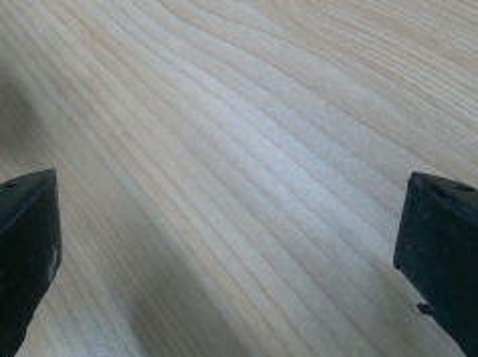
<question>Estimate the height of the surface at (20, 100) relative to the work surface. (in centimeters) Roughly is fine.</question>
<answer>0 cm.</answer>
